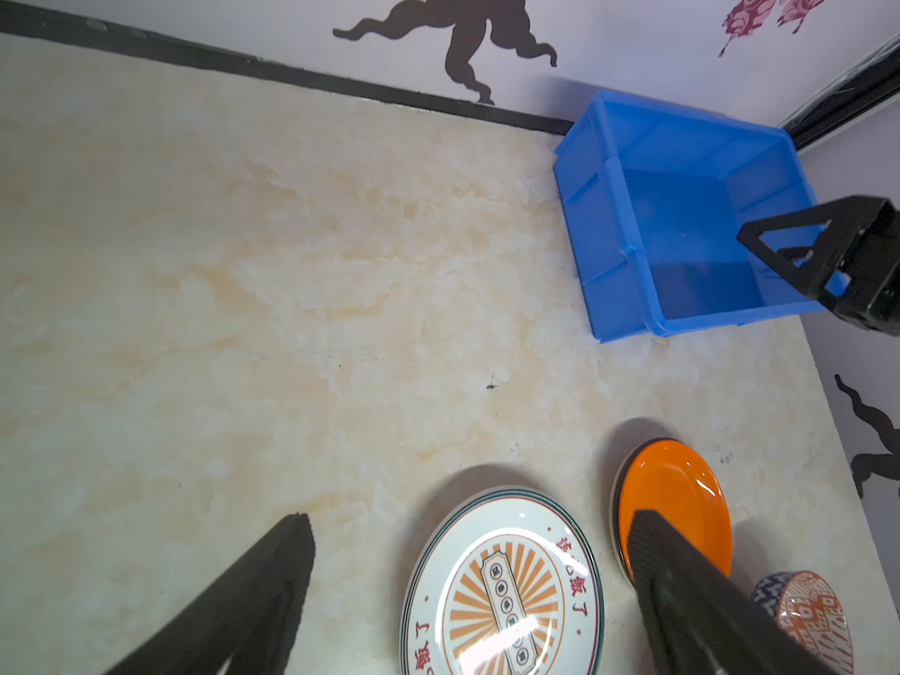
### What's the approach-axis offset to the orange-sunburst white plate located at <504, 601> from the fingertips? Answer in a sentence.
The forward distance from the fingertips along the approach axis to the orange-sunburst white plate located at <504, 601> is 12.8 centimetres.

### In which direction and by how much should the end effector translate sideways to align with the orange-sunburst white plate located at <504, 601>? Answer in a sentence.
The arm's lateral step to align the jaws with the orange-sunburst white plate located at <504, 601> is 3.5 centimetres right.

